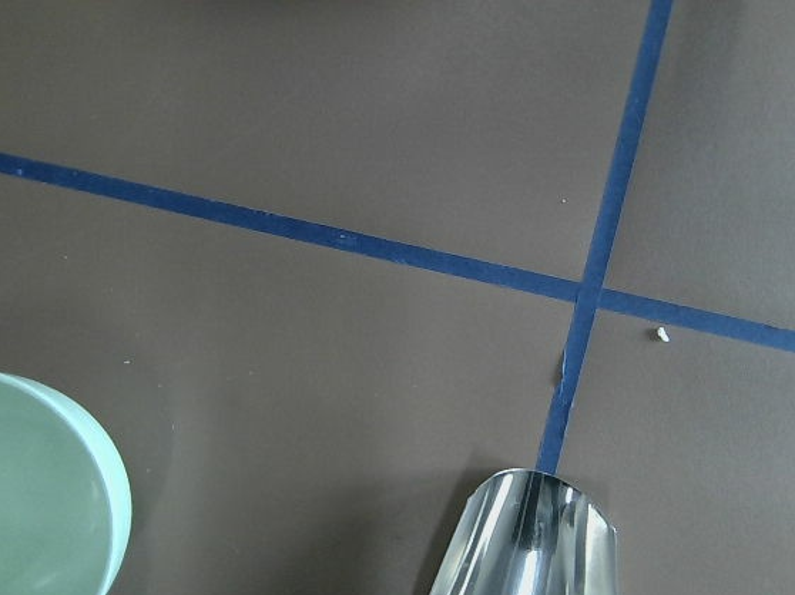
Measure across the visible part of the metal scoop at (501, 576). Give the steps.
Real size: about 8.5 cm
Endpoints: (438, 576), (616, 576)
Size in pixels = 616 - 438 = 178 px
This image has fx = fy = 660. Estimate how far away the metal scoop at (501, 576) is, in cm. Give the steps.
Distance from the camera = focal length * real size / size in pixels = 660 * 8.5 / 178 = 31.5 cm
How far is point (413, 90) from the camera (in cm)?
31.7
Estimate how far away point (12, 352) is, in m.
0.333
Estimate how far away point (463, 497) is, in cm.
32.4
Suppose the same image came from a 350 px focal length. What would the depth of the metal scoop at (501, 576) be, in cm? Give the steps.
Distance from the camera = focal length * real size / size in pixels = 350 * 8.5 / 178 = 16.7 cm
